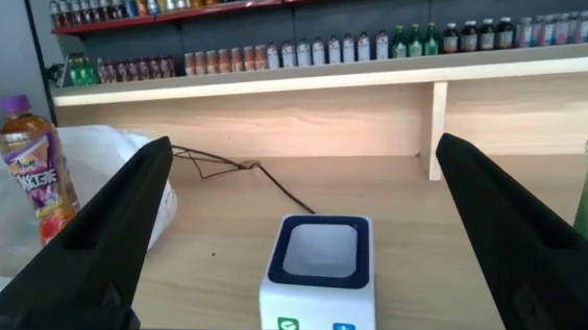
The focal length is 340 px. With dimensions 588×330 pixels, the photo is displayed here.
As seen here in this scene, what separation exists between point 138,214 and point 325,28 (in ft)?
6.691

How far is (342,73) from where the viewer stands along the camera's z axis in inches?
21.00

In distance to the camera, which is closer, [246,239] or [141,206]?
[141,206]

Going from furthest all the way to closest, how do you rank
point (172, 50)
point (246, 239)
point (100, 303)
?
point (172, 50), point (246, 239), point (100, 303)

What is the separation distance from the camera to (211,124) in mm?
703

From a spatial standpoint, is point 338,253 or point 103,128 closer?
point 338,253

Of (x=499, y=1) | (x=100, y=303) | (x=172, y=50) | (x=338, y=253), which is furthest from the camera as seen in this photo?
(x=172, y=50)

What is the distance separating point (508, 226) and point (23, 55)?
80.5 centimetres

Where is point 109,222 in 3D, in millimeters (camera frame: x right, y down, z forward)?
(-46, 14, 84)

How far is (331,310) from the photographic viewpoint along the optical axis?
0.879 ft

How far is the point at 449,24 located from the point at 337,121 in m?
1.387

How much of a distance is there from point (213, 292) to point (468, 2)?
1.957 meters

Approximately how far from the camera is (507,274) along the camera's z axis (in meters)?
0.088

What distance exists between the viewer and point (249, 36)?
6.662ft

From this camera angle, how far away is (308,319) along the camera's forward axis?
0.273 metres

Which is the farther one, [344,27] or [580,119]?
[344,27]

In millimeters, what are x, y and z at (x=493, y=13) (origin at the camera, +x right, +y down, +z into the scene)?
(1013, -775, 1748)

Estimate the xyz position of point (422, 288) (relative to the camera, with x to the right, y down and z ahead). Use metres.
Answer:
(0.128, 0.124, 0.346)

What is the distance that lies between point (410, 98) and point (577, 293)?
56.2cm

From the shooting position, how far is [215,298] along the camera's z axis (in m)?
0.364

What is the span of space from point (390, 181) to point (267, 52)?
152.2 centimetres

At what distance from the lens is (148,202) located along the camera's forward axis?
0.100 metres

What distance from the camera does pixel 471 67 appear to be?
0.473 meters
